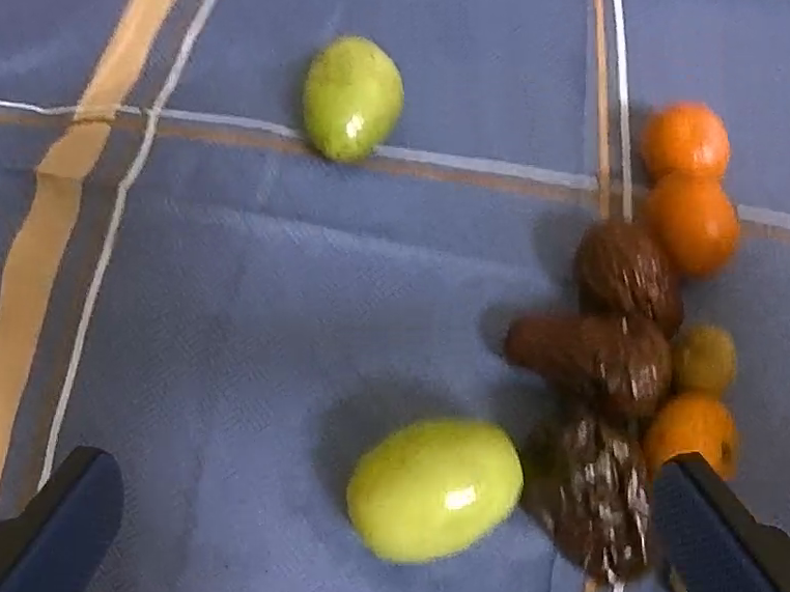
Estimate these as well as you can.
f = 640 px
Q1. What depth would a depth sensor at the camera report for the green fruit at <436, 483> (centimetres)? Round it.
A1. 16 centimetres.

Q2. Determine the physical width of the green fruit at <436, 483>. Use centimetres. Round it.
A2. 5 centimetres.

